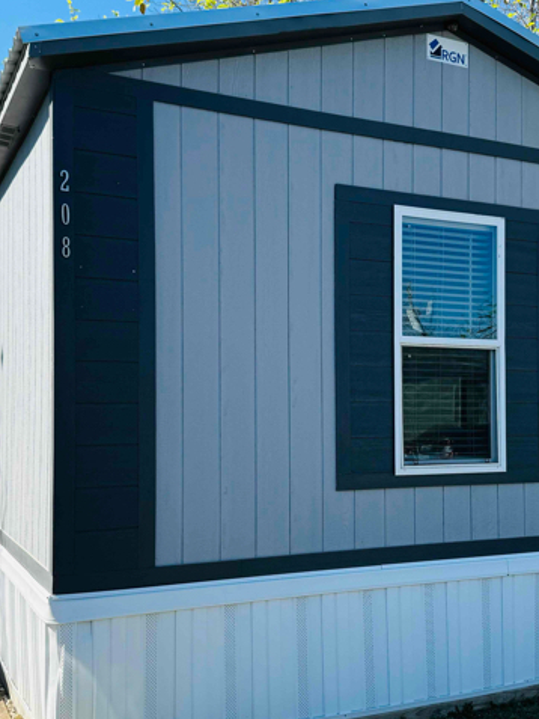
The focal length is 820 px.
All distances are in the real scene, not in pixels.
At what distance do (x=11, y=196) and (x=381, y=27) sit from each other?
2.47 m

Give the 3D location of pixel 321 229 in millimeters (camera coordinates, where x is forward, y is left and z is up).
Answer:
(4574, -289, 710)

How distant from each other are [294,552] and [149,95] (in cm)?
245

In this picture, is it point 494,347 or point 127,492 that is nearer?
point 127,492

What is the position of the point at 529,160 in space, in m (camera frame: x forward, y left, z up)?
(5.22, -1.65, 1.26)

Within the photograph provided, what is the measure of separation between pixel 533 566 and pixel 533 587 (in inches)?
5.5

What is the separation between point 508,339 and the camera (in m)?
5.01

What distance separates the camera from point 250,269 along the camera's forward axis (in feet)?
14.3

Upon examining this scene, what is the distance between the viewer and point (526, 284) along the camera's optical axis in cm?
510

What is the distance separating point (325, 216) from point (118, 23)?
143 cm

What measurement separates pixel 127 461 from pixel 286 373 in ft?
3.21

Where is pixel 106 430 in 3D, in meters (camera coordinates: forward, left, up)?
(3.96, 0.78, -0.34)

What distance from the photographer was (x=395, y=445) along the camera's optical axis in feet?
15.2

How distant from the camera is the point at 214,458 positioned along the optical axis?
4.21 metres

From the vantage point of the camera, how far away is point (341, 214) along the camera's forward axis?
462 cm

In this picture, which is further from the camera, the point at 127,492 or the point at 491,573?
the point at 491,573

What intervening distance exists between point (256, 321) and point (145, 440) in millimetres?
866

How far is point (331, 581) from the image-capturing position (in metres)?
4.40

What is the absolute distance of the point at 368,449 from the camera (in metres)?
4.57

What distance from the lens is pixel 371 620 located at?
4532 mm
